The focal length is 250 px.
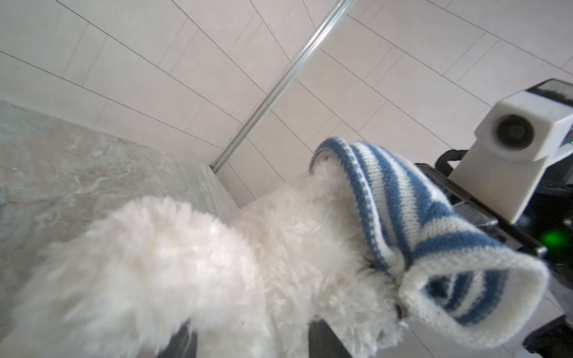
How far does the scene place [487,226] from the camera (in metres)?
0.188

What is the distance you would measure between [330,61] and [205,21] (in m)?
0.435

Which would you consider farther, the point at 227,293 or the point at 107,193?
the point at 107,193

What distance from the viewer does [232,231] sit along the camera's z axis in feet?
0.403

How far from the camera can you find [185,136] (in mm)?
783

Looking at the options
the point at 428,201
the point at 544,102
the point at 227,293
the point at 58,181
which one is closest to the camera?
the point at 227,293

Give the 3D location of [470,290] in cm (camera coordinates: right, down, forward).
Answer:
(7.5, 4.4, 11.5)

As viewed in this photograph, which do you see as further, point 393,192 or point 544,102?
point 544,102

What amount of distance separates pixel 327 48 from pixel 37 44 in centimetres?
77.6

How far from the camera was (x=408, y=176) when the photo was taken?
13.1 centimetres

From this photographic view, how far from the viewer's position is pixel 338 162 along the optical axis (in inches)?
5.59

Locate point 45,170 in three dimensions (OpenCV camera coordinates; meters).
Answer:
(-0.396, -0.014, 0.357)

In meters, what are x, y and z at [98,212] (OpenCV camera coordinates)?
(-0.320, 0.053, 0.380)

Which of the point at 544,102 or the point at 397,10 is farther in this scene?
the point at 397,10

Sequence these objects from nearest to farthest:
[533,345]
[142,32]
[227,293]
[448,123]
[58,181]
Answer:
[227,293]
[58,181]
[533,345]
[142,32]
[448,123]

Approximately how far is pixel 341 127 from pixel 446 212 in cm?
73.3

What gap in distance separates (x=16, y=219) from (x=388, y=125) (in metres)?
0.837

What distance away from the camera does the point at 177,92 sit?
2.188 feet

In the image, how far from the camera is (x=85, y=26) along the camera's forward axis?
17.28 inches

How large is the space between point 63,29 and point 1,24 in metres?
0.085

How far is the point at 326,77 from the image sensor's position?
86.9 centimetres

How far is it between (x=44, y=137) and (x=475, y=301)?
0.609 meters

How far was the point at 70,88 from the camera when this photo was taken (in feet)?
1.569
